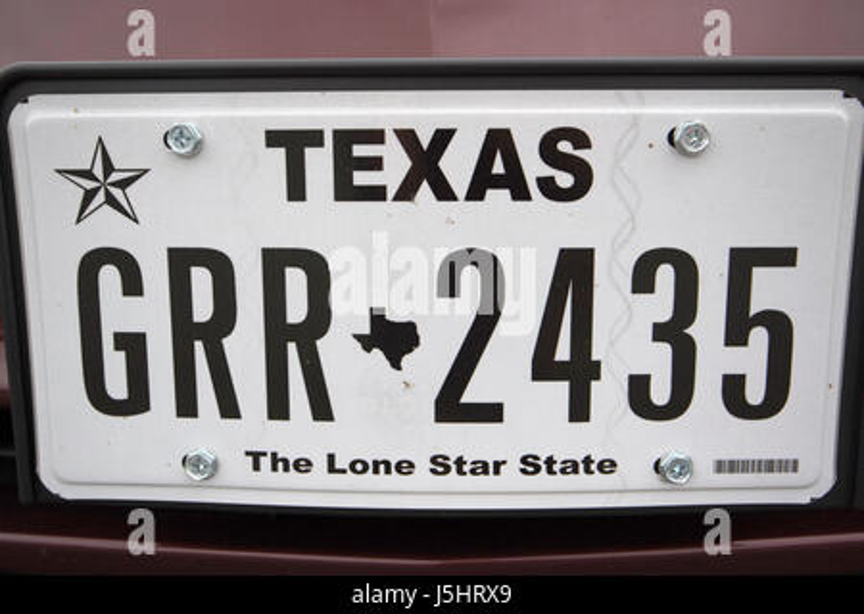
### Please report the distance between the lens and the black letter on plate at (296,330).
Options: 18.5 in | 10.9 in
18.5 in

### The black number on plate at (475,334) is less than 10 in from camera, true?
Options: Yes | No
No

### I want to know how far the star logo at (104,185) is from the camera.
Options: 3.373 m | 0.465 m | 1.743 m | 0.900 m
0.465 m

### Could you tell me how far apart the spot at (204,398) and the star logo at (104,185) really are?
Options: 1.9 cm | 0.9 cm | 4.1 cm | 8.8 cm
8.8 cm

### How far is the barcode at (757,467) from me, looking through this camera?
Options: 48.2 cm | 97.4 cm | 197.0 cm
48.2 cm

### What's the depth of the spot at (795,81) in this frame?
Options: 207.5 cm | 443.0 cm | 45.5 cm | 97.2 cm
45.5 cm

